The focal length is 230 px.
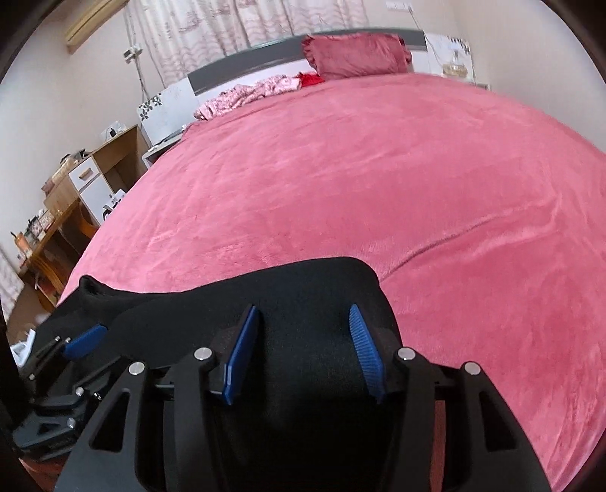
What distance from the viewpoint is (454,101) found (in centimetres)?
44.4

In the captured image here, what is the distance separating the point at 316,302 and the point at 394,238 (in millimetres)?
85

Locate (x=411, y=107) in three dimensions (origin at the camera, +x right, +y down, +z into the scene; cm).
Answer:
(24.5, -33.3, 41.3)

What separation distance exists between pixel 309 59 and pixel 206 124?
918 millimetres

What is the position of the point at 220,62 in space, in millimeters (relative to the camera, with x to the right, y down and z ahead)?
(-599, -1362, 1159)

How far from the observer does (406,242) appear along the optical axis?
16.2 cm

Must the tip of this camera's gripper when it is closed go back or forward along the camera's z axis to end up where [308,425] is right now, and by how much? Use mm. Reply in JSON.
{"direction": "back", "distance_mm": 48}

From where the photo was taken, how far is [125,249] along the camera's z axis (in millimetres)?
278

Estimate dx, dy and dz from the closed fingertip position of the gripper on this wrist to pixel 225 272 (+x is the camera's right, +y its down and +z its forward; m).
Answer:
(-0.067, -0.020, 0.057)

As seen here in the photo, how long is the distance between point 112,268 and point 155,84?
6.311ft

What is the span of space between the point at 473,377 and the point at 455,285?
0.09 m

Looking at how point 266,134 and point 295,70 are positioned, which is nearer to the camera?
point 266,134

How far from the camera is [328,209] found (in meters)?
0.21

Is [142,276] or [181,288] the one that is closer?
[181,288]

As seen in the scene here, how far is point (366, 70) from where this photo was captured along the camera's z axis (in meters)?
1.15

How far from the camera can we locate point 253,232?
213mm

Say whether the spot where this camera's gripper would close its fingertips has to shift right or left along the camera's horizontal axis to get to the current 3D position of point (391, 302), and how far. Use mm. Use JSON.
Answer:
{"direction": "right", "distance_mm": 54}

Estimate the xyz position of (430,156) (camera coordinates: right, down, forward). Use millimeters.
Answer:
(155, -119, 240)

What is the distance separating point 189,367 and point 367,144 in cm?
32.3

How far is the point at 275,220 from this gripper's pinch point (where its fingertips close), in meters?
0.11

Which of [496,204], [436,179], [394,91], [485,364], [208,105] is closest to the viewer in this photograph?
[485,364]

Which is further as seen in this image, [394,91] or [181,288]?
[394,91]

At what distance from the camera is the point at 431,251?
15.1 cm

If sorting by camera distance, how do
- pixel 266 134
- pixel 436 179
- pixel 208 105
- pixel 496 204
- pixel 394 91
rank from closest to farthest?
1. pixel 496 204
2. pixel 436 179
3. pixel 266 134
4. pixel 394 91
5. pixel 208 105

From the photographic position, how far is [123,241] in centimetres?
30.0

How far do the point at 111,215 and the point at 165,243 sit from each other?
413 millimetres

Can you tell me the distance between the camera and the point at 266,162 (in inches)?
12.65
